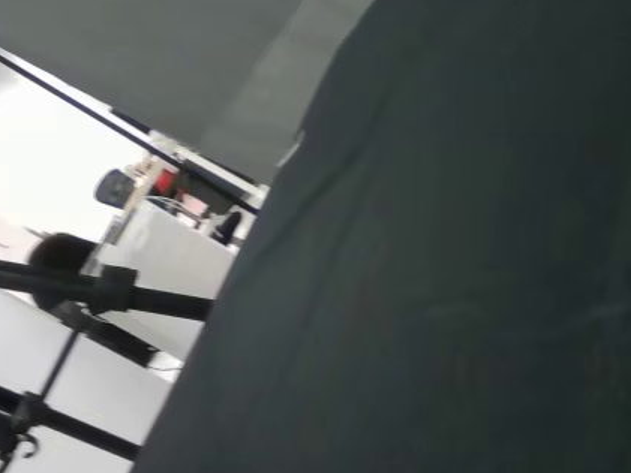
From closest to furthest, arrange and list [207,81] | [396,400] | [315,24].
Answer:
[396,400], [315,24], [207,81]

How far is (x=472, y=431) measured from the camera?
0.237 m

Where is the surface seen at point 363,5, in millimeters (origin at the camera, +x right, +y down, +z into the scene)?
(101, -490, 1938)

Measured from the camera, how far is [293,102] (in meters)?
2.255

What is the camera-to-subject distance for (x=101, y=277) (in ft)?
2.459

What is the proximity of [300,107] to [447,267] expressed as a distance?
1.972 meters

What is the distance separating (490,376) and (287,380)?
0.180 metres

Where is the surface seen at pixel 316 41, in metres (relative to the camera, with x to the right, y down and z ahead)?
(0.003, -0.440, 2.057)

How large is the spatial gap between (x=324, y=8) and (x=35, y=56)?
76.7cm

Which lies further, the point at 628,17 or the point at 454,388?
the point at 628,17

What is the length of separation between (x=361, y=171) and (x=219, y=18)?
5.346 ft

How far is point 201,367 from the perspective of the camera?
0.611 meters

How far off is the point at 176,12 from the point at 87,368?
0.941 meters

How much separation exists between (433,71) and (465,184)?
0.161 m

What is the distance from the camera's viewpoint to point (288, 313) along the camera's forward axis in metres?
0.481

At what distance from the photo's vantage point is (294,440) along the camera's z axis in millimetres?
357

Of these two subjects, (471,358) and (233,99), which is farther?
(233,99)

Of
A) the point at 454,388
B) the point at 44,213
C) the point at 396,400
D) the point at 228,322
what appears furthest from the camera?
the point at 44,213

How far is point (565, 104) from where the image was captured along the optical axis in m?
0.304

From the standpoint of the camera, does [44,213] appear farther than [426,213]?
Yes

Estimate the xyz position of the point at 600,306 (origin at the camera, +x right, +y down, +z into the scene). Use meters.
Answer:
(0.067, 0.016, 0.217)

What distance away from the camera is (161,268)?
2.501 m

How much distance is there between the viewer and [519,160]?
313 mm
